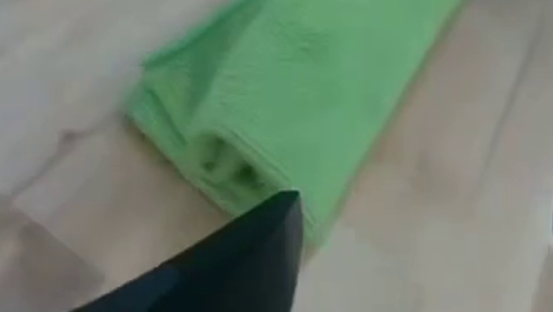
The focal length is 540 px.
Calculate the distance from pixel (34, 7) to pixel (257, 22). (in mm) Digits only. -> 71
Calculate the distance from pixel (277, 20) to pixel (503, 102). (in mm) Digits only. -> 130
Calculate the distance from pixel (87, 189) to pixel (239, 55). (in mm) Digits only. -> 65
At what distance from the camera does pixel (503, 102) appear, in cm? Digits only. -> 26.0
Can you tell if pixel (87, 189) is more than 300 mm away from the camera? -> No
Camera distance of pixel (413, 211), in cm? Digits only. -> 20.7
